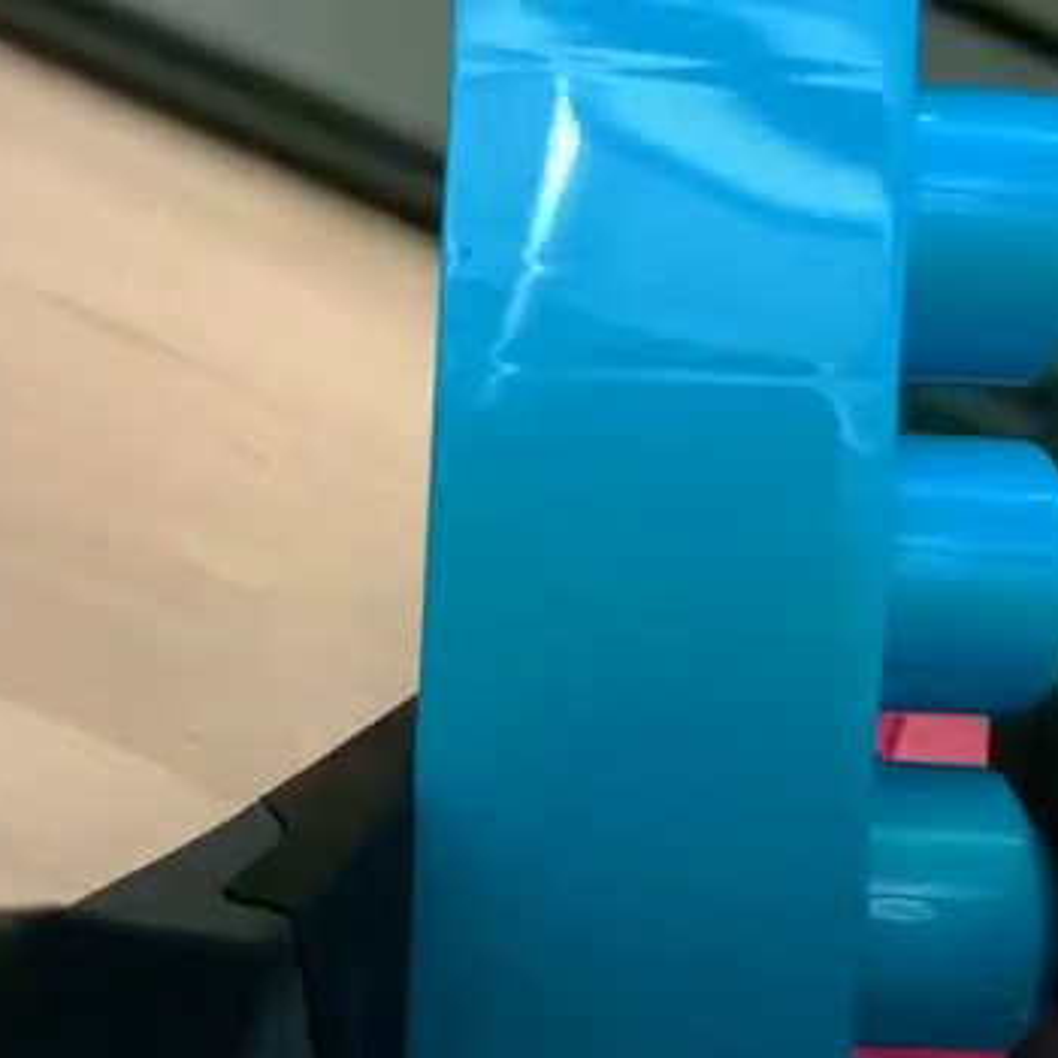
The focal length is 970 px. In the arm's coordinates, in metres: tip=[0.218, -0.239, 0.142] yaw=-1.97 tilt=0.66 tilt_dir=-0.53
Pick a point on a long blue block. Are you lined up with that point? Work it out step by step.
Long blue block: at (672, 545)
Going straight down, the gripper lands at: (739, 712)
Offset right in the image ≈ -0.013 m
Offset up in the image ≈ 0.008 m
Image right, in the arm's axes = (cos(yaw), sin(yaw)) = (cos(-1.97), sin(-1.97)) = (-0.389, -0.921)
Image up, in the arm's axes = (-sin(yaw), cos(yaw)) = (0.921, -0.389)
Move = offset right × image right + offset up × image up = -0.013 × (-0.389, -0.921) + 0.008 × (0.921, -0.389) = (0.012, 0.009) m
Goal = tip + move = (0.218, -0.239) + (0.012, 0.009) = (0.230, -0.230) m
Length of the move = √(0.012² + 0.009²) = 0.015 m
Lined up (within 0.02 m)? 0.015 < 0.02, so yes
